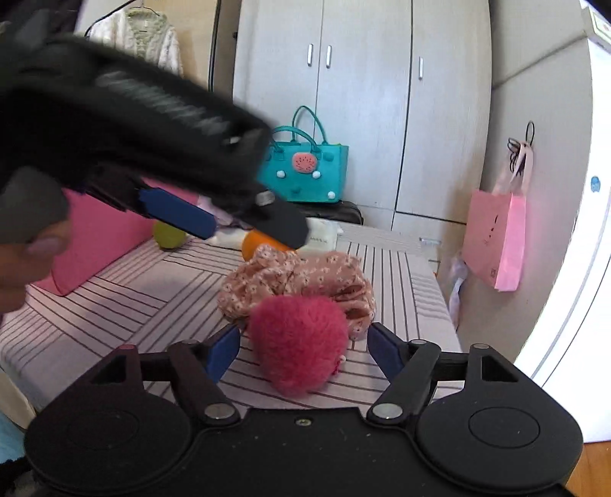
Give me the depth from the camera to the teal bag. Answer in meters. around 0.894 meters
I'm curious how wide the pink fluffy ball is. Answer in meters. around 0.047 meters
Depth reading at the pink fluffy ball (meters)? around 0.128 meters
